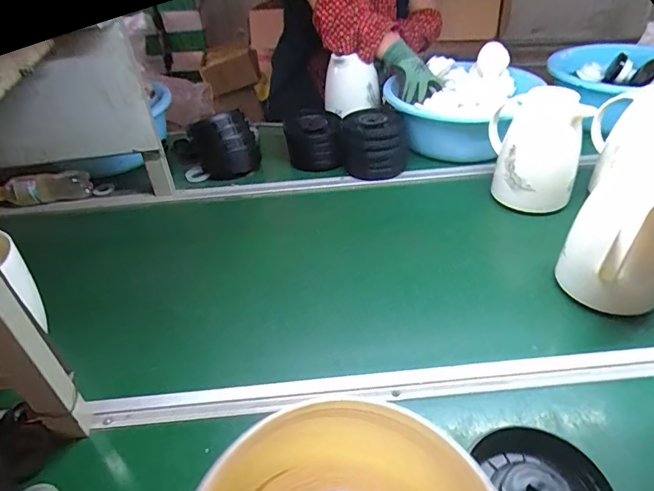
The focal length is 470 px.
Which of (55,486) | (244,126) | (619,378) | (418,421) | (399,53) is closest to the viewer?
(418,421)

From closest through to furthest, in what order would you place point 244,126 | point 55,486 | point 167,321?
point 55,486
point 167,321
point 244,126

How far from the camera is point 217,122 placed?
90.0cm

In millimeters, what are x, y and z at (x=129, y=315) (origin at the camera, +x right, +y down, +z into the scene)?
(-349, 123, 823)

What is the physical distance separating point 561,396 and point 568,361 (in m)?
0.05

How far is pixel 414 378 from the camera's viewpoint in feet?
2.00

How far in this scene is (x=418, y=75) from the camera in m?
1.02

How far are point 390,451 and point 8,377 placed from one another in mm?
506

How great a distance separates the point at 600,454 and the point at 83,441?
24.40 inches

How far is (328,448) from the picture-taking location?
25.8 centimetres

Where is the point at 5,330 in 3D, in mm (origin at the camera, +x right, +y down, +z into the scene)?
(-344, 91, 498)

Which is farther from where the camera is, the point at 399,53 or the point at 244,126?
the point at 399,53

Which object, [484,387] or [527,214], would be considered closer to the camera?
[484,387]

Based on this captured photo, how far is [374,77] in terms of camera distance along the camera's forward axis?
1.06 meters

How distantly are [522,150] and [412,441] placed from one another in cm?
71.1

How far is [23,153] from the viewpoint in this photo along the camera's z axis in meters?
0.83

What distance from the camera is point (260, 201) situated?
886 millimetres

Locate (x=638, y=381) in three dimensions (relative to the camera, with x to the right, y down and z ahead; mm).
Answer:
(400, 174, 596)

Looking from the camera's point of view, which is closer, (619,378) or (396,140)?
(619,378)

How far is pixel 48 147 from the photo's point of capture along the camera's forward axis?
802 millimetres

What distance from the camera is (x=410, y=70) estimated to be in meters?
1.01

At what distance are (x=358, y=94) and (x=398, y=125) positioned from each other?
195 mm

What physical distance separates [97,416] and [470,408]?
470mm
